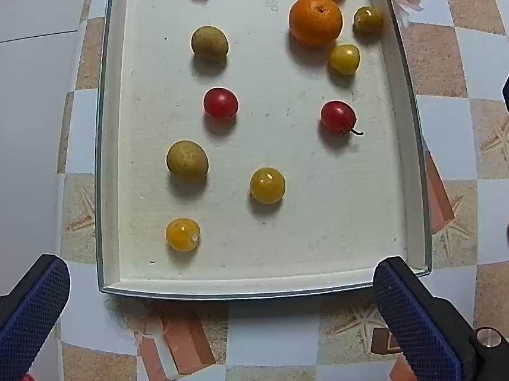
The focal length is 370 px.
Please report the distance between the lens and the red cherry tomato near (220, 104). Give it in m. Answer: Around 0.240 metres.
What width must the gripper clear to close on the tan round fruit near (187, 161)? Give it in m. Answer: Just about 0.026 metres.
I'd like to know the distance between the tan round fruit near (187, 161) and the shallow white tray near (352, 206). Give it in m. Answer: roughly 0.116 metres
